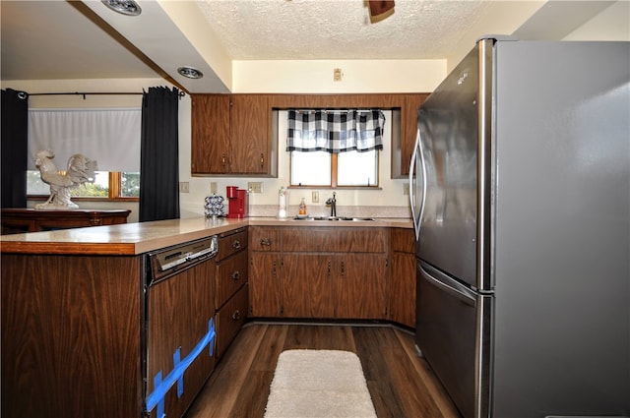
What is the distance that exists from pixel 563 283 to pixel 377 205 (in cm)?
194

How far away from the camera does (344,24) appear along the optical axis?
230cm

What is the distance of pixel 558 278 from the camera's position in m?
1.20

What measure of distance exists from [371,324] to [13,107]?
4350 millimetres

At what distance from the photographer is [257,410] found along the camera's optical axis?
1.48 meters

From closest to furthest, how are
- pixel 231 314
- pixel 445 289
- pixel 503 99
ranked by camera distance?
pixel 503 99 < pixel 445 289 < pixel 231 314

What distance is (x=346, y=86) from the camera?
291cm

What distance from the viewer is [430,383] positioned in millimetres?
1737

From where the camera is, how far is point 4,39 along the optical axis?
2480 mm

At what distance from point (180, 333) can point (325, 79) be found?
8.42 feet

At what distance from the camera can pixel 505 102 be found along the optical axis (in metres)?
1.20

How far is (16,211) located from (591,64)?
4348 millimetres

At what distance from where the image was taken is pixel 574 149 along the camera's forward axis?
3.91 ft

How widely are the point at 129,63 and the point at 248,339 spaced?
2.82 meters

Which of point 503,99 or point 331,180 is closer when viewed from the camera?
point 503,99

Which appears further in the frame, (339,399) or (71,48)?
(71,48)

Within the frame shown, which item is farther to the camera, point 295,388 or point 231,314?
point 231,314

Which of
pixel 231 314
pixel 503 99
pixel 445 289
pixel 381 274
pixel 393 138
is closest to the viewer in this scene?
pixel 503 99

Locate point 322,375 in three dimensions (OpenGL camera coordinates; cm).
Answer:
(5, -102, -177)

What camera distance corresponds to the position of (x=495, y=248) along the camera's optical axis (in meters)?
1.20

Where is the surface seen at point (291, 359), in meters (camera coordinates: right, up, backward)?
(-0.16, -1.02, -1.96)

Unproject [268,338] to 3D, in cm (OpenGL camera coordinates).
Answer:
(-37, -103, -229)

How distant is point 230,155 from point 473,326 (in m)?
2.42
